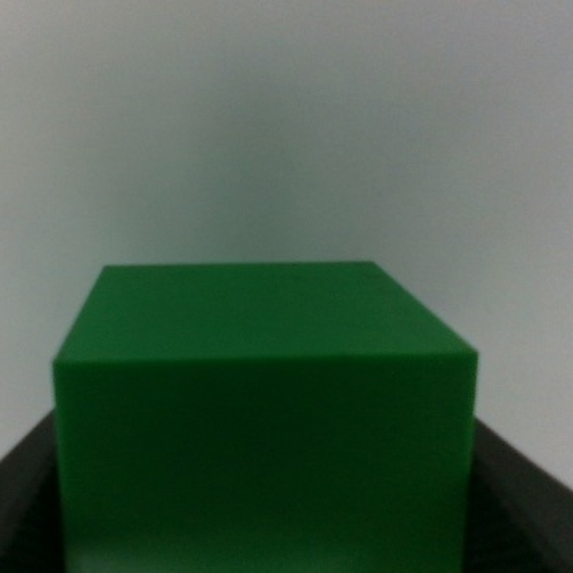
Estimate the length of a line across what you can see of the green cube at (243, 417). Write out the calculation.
Real size: about 6.3 cm
Endpoints: (56, 417), (473, 417)
Size in pixels = 473 - 56 = 417 px
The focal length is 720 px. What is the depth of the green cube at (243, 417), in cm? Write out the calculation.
Distance from the camera = focal length * real size / size in pixels = 720 * 6.3 / 417 = 10.9 cm
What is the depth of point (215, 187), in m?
0.172
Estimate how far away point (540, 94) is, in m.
0.171
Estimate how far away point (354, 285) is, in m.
0.147
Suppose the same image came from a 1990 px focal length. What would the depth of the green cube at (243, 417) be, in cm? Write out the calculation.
Distance from the camera = focal length * real size / size in pixels = 1990 * 6.3 / 417 = 30.1 cm
